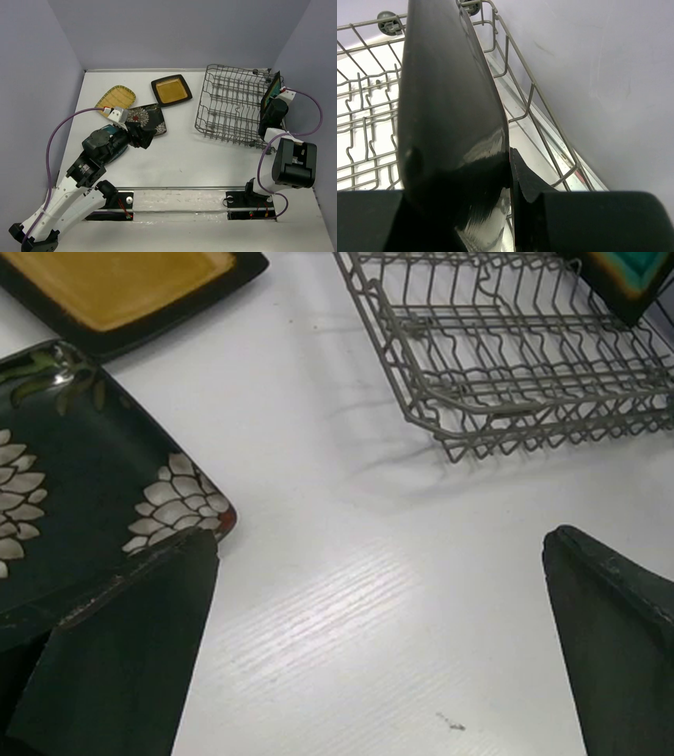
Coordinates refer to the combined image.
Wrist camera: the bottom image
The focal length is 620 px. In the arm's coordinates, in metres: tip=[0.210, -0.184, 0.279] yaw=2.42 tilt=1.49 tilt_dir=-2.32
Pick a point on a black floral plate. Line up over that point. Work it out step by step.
Black floral plate: at (8, 484)
Going straight down, the gripper lands at: (234, 737)
Offset right in the picture ≈ -0.163 m
Offset up in the picture ≈ 0.137 m
Picture right, in the arm's axes = (cos(yaw), sin(yaw)) = (cos(2.42), sin(2.42)) = (-0.751, 0.661)
Picture up, in the arm's axes = (-sin(yaw), cos(yaw)) = (-0.661, -0.751)
Move = offset right × picture right + offset up × picture up = -0.163 × (-0.751, 0.661) + 0.137 × (-0.661, -0.751) = (0.032, -0.211) m
Target = tip + move = (0.210, -0.184) + (0.032, -0.211) = (0.242, -0.395) m
Distance to move = √(0.032² + (-0.211)²) = 0.213 m
Lined up before the move (within 0.02 m)? 0.213 ≥ 0.02, so no
